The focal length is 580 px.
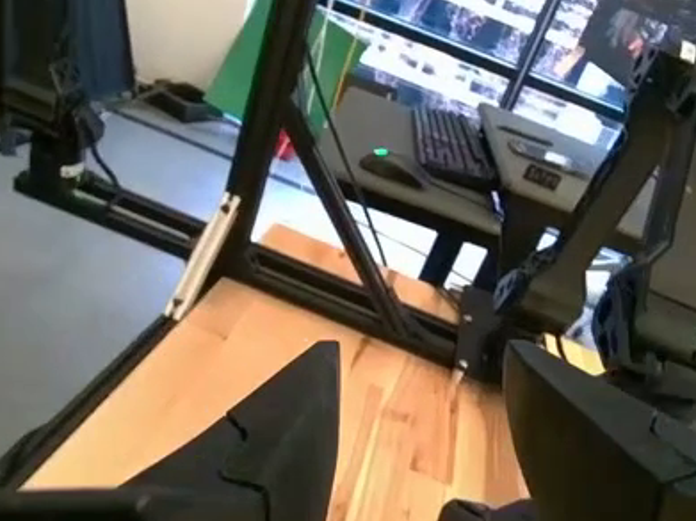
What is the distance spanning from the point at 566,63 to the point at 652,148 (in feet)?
10.727

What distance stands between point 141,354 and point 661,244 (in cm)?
45.4

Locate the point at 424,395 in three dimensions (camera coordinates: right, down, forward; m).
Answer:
(0.086, 0.150, 0.636)

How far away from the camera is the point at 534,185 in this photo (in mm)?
979

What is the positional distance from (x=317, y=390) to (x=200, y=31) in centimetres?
367.9

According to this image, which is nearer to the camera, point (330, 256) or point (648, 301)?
point (648, 301)

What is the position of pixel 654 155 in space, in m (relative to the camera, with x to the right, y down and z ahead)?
(0.278, -0.095, 0.509)

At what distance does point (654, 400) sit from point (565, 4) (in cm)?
355.2

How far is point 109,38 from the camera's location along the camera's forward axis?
2.976 metres

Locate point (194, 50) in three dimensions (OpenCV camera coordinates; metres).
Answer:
(-0.899, -1.239, 3.443)

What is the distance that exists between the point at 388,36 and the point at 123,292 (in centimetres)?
244.5

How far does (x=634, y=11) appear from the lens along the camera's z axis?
112.4 centimetres

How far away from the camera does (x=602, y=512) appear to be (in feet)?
0.225

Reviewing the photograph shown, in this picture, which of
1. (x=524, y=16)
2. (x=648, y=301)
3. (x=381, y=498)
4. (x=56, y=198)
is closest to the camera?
(x=648, y=301)

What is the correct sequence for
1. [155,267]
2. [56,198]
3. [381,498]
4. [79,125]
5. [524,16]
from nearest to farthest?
[381,498]
[79,125]
[56,198]
[155,267]
[524,16]

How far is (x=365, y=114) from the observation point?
4.286 feet

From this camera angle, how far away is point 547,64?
343.4cm

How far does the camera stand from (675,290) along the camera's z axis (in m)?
0.345

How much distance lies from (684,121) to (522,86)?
334.9 cm

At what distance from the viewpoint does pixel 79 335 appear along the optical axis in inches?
66.80

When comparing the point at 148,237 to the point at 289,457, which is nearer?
the point at 289,457

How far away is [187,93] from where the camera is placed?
3458 mm

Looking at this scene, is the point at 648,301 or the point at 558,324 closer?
the point at 648,301
